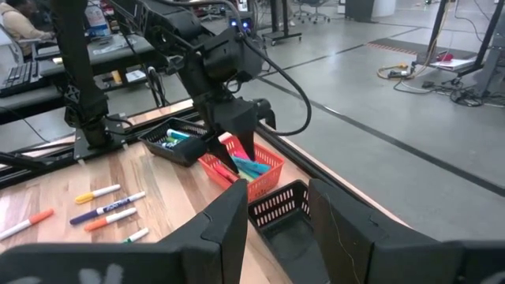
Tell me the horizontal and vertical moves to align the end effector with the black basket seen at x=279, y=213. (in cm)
3 cm right, 20 cm down.
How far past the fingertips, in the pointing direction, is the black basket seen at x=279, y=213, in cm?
Approximately 26 cm.
